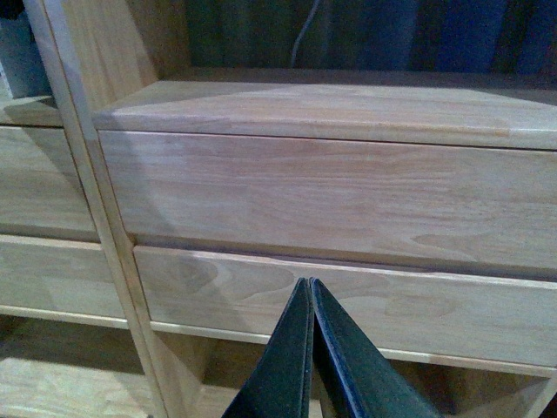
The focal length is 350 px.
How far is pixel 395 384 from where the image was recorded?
6.2 centimetres

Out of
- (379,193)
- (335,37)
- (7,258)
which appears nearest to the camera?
(379,193)

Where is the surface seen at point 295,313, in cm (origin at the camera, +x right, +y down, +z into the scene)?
(0.4, 2.3, 8.1)

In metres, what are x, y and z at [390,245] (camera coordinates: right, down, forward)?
(0.125, 0.036, 0.389)

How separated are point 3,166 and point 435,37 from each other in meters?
0.69

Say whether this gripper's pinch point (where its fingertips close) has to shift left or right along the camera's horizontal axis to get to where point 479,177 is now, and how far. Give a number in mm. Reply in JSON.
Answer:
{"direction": "right", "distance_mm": 186}

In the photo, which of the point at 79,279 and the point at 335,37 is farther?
the point at 335,37

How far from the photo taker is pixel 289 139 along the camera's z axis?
1.112 ft

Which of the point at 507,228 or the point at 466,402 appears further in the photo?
the point at 466,402

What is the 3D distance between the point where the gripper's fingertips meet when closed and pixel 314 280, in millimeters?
6

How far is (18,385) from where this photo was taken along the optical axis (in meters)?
0.88

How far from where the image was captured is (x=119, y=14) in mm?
397

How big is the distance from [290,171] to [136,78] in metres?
0.25

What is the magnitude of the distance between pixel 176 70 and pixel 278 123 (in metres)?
0.34

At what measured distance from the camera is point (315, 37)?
2.114ft

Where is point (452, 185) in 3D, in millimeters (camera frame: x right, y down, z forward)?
(171, -27, 340)

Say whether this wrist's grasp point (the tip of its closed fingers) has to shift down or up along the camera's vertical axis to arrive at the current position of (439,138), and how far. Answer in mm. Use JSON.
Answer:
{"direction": "up", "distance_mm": 92}

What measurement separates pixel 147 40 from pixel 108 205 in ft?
0.76

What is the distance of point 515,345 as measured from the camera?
0.45 meters

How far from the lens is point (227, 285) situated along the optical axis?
464mm

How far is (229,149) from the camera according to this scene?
35.3cm

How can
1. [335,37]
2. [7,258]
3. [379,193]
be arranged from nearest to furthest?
1. [379,193]
2. [7,258]
3. [335,37]

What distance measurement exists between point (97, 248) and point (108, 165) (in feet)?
0.47

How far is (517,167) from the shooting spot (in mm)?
322

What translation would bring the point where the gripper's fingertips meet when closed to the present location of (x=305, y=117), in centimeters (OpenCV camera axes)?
(1.8, -11.5, 23.5)

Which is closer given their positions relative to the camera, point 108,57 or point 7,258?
point 108,57

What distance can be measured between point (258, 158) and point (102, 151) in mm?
175
